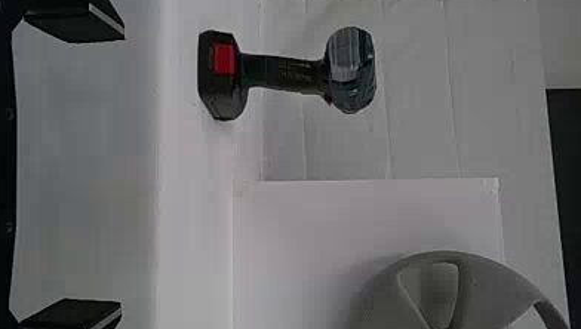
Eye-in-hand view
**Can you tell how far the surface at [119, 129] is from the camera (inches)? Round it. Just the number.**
8

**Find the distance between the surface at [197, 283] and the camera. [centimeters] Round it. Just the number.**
28

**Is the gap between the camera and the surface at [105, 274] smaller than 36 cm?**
yes

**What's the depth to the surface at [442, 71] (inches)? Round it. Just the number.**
44

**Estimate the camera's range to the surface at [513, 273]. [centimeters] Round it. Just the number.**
41

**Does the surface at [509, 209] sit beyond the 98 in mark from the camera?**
no

